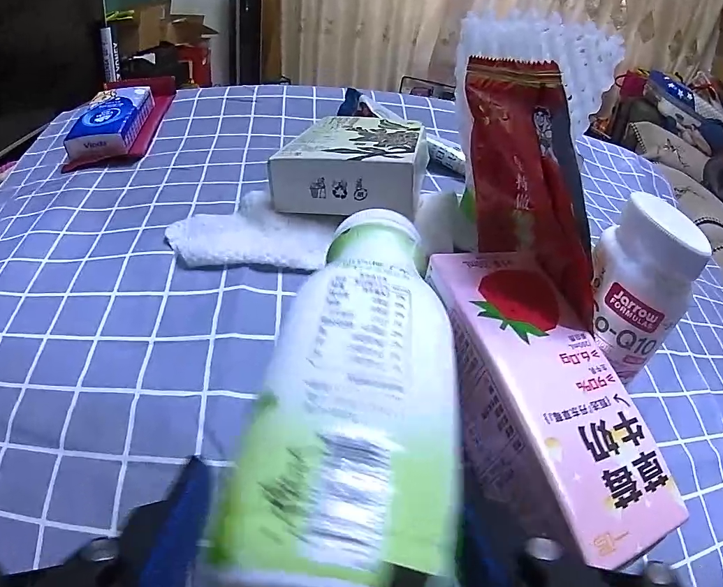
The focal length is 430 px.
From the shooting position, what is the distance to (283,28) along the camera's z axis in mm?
2389

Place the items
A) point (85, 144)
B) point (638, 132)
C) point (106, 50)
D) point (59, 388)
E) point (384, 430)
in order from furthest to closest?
1. point (638, 132)
2. point (106, 50)
3. point (85, 144)
4. point (59, 388)
5. point (384, 430)

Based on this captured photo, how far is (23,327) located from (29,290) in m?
0.027

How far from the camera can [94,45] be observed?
4.455ft

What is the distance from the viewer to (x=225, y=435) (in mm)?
132

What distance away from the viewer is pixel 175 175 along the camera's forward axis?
0.269 metres

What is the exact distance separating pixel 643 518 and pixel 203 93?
1.378 feet

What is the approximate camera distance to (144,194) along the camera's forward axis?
0.248 m

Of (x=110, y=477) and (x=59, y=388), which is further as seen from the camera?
(x=59, y=388)

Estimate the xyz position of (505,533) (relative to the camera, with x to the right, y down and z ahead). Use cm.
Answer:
(3.1, 4.8, 7.5)

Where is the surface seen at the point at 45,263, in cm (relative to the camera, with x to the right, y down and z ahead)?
(-16.8, -2.3, 18.6)

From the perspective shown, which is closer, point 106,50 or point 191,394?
point 191,394

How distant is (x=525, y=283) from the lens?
0.153 meters

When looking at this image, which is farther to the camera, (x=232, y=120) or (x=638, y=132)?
(x=638, y=132)

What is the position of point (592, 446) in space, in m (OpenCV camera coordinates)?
(0.067, 0.040, 0.105)

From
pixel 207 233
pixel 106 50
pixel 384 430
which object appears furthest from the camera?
pixel 106 50

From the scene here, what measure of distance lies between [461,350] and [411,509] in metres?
0.075

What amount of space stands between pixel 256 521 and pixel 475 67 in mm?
172

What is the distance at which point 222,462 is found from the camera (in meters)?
0.125

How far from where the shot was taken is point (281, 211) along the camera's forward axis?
0.221 metres

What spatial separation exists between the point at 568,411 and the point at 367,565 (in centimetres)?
7.9

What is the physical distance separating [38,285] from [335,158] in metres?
0.163

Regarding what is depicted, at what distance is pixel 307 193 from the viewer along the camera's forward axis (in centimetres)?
21.3
